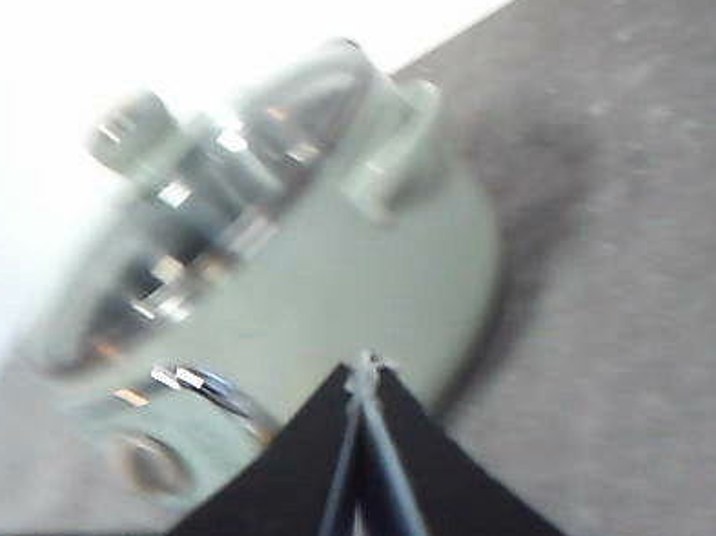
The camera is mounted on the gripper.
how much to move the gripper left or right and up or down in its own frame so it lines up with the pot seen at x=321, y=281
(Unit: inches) 0.8 in to the left and 3.1 in down.
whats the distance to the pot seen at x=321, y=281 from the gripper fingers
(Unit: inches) 9.1 in.
